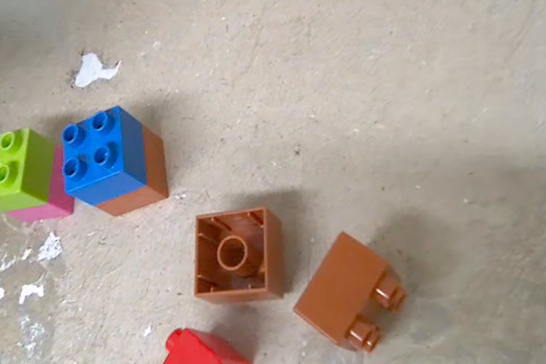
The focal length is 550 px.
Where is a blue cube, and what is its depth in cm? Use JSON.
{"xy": [102, 156], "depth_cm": 24.4}
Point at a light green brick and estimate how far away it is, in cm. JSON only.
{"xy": [9, 183], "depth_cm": 26.1}
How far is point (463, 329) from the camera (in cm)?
19.7
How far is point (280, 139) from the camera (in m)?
0.25
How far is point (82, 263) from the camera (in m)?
0.28
